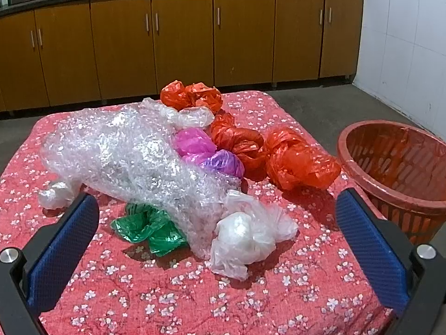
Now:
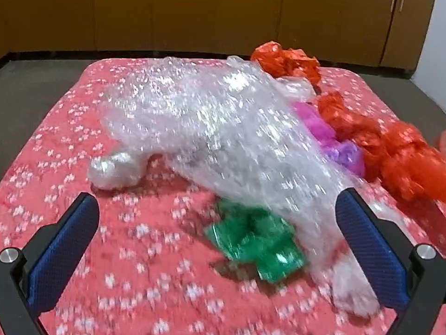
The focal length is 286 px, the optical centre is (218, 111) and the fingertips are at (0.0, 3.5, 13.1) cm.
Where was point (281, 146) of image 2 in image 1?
[148, 159]
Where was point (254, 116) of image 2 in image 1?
[130, 142]
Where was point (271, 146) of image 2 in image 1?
[142, 160]
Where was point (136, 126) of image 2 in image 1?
[64, 161]
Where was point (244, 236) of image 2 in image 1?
[143, 228]
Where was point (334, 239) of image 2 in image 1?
[208, 223]
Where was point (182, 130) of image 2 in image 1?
[91, 159]
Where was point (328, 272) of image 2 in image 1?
[209, 249]
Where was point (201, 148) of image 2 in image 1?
[100, 168]
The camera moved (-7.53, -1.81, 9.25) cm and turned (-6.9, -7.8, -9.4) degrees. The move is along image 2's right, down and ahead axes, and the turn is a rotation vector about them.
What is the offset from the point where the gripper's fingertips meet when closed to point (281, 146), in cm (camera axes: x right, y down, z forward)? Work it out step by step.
Same point in image 1: (148, 159)
Lens distortion: small
Corrected for the turn = (148, 159) rotated by (6.9, 7.8, 9.4) degrees = (185, 115)
Disparity in x = 185 − 281 = -96 px
Pixels from centre = 185 − 218 = -33 px
Depth = (focal length × move right − pixels from centre × move ahead) / disparity = (286 × (-7.53) − (-33) × 9.25) / (-96) = (-2153.58 − (-305.25)) / (-96) = -1848.33 / (-96) = 19.3 cm
Right of the camera = (x − centre x) × depth / focal length = (281 − 218) × 19.3 / 286 = 4.3 cm
Down from the camera = (y − centre y) × depth / focal length = (146 − 111) × 19.3 / 286 = 2.4 cm
From the fingertips = (right, down, depth) − fingertips = (4.3, 2.4, 19.3) − (0.0, 3.5, 13.1) = (4.3, -1.1, 6.2) cm
Would closing now pinch that exact spot? no
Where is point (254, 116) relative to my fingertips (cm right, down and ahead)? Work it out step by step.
Same point in image 1: (130, 142)
Lens distortion: small
Corrected for the turn = (130, 142) rotated by (6.9, 7.8, 9.4) degrees = (170, 96)
Disparity in x = 170 − 254 = -84 px
Pixels from centre = 170 − 218 = -48 px
Depth = (focal length × move right − pixels from centre × move ahead) / disparity = (286 × (-7.53) − (-48) × 9.25) / (-84) = (-2153.58 − (-444)) / (-84) = -1709.58 / (-84) = 20.4 cm
Right of the camera = (x − centre x) × depth / focal length = (254 − 218) × 20.4 / 286 = 2.6 cm
Down from the camera = (y − centre y) × depth / focal length = (116 − 111) × 20.4 / 286 = 0.4 cm
From the fingertips = (right, down, depth) − fingertips = (2.6, 0.4, 20.4) − (0.0, 3.5, 13.1) = (2.6, -3.1, 7.3) cm
Would closing now pinch that exact spot? no
